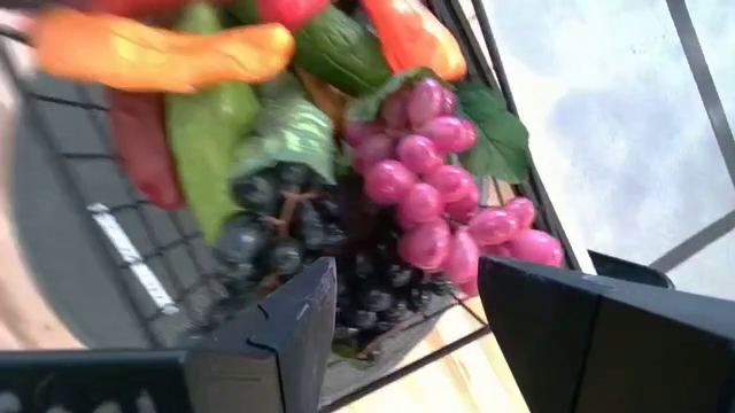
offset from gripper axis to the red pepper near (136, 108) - 0.14 m left, 0.04 m up
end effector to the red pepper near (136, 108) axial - 0.11 m
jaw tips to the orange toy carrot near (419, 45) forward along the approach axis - 0.12 m
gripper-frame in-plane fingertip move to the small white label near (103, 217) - 0.22 m left, 0.05 m down
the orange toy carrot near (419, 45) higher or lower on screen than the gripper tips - higher
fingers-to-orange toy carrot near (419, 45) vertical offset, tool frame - 0.07 m up
